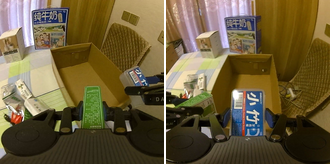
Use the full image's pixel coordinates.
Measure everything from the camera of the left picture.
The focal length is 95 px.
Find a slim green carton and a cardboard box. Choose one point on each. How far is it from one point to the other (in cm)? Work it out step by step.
Slim green carton: pixel (92, 106), depth ≈ 12.2 cm
Cardboard box: pixel (57, 70), depth ≈ 28.9 cm
Offset in the image plane ≈ 13.4 cm
Depth offset = 28.9 - 12.2 = 16.7 cm
Distance = sqrt(offset in the image plane^2 + depth offset^2) = sqrt(13.4^2 + 16.7^2) = 21.4 cm
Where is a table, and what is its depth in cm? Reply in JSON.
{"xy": [32, 70], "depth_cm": 42.6}
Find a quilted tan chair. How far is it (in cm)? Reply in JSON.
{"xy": [125, 50], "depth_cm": 72.8}
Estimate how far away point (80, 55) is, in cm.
47.7
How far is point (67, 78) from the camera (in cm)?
44.5
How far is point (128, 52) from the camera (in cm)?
70.7
